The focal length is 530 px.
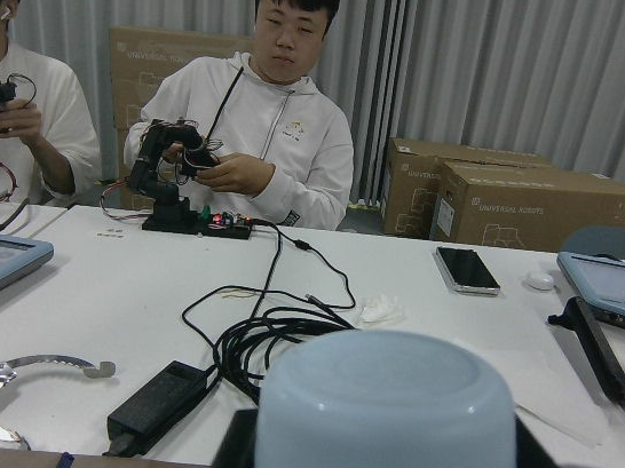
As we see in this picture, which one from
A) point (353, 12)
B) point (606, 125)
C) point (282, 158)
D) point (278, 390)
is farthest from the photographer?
point (606, 125)

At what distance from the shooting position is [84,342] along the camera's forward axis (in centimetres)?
67.0

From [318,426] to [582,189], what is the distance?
9.076 ft

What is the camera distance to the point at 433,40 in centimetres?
301.5

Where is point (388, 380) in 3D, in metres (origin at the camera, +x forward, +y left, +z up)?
(0.115, -0.017, -0.032)

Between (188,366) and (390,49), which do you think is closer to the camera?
(188,366)

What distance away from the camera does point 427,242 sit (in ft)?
3.516

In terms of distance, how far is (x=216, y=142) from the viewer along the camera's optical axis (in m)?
1.305

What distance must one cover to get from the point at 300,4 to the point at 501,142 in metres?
2.373

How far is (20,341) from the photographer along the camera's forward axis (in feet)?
2.159

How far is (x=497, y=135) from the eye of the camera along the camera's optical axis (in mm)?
3214

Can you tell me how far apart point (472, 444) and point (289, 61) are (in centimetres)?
126.8

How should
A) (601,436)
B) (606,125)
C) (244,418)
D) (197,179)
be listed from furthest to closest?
(606,125) > (197,179) > (601,436) > (244,418)

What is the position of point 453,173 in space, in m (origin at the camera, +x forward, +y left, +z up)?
(2.616, -0.700, 0.301)

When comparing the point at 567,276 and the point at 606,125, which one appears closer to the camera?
the point at 567,276

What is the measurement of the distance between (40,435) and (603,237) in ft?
8.770

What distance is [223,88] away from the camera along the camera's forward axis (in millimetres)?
1362

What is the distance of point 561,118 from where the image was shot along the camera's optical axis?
316.4 centimetres

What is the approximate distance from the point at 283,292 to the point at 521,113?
110.53 inches

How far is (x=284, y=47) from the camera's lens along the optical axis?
4.118 feet

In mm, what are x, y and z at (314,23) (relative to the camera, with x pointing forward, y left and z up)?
(1214, -4, 477)

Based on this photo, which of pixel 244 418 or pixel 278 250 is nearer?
pixel 244 418

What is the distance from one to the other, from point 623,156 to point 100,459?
3570 mm
